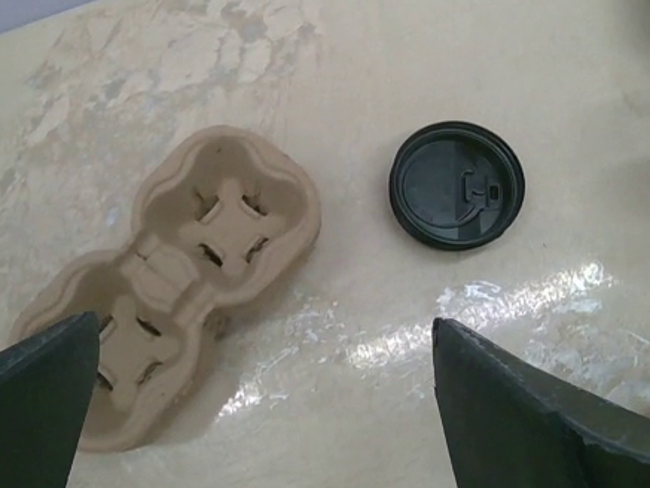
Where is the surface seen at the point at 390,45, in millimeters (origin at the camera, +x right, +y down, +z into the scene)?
(53, -163, 475)

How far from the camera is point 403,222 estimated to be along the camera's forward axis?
1.352 ft

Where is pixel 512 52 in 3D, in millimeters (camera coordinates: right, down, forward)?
(150, -154, 469)

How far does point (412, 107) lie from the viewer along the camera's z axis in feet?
1.508

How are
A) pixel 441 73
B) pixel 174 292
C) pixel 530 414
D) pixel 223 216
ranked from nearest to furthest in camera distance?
pixel 530 414 < pixel 174 292 < pixel 223 216 < pixel 441 73

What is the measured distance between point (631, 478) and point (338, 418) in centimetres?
34.8

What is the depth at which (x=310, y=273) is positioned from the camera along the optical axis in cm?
42.7

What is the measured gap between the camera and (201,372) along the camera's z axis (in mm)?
350

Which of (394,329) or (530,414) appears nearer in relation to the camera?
(530,414)

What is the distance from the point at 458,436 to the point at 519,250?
32.2 centimetres

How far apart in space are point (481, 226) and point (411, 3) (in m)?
0.205

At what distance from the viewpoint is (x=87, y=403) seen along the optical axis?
137 millimetres

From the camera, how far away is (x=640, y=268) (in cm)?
41.9

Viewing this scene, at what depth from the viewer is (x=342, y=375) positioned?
16.01 inches

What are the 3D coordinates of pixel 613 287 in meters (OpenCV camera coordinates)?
(0.202, 0.031, 0.416)

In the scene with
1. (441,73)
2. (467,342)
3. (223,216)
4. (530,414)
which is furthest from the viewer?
(441,73)

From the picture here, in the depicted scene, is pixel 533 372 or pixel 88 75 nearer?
pixel 533 372

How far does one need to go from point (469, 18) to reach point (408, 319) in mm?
255

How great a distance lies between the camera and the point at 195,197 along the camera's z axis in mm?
388

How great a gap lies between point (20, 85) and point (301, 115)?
9.70 inches

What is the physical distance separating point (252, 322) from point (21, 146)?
24.6cm

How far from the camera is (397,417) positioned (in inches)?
15.67

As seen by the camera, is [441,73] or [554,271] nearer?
[554,271]
